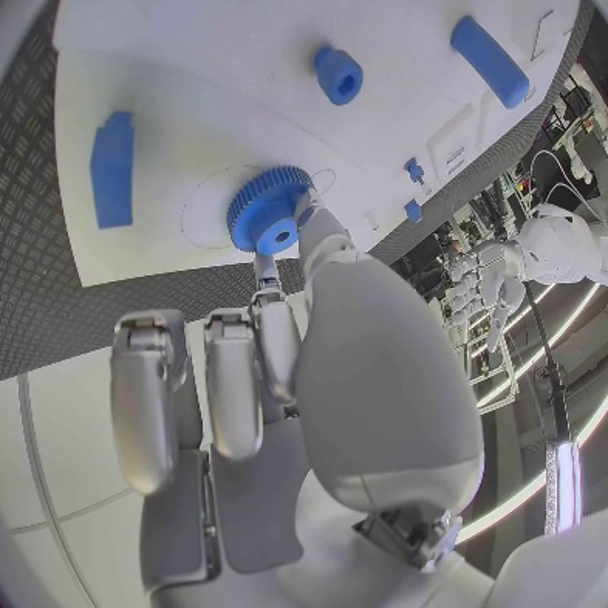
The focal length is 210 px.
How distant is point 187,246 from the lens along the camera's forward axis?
12.6cm

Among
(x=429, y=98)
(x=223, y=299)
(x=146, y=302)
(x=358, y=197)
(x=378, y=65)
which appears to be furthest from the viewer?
(x=223, y=299)

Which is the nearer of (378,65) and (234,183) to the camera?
(378,65)

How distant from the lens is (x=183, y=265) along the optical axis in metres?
0.140

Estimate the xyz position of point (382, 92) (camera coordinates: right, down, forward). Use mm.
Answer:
(41, -91, 85)

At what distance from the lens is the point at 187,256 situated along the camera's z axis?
0.135 meters

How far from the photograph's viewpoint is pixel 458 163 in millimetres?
196

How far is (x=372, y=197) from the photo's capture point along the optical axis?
0.196 metres

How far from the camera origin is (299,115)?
8.1cm

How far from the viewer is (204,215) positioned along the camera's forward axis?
4.40 inches

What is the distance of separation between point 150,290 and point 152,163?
103 millimetres

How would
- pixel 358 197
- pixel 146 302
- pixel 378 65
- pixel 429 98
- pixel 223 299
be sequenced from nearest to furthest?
pixel 378 65
pixel 429 98
pixel 146 302
pixel 358 197
pixel 223 299

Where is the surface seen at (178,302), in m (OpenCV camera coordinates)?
(-0.122, 0.000, 0.184)

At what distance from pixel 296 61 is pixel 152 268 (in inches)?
5.18

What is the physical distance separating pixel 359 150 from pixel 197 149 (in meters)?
0.103

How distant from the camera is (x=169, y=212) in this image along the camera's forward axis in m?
0.094

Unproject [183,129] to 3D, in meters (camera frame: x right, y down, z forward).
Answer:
(-0.048, -0.054, 0.064)

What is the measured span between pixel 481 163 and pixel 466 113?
23.7 centimetres

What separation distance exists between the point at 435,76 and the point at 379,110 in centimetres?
4.3

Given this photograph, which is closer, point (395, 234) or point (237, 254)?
point (237, 254)

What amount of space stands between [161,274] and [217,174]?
3.29 inches

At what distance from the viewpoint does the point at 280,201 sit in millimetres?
119

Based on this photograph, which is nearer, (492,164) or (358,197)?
(358,197)
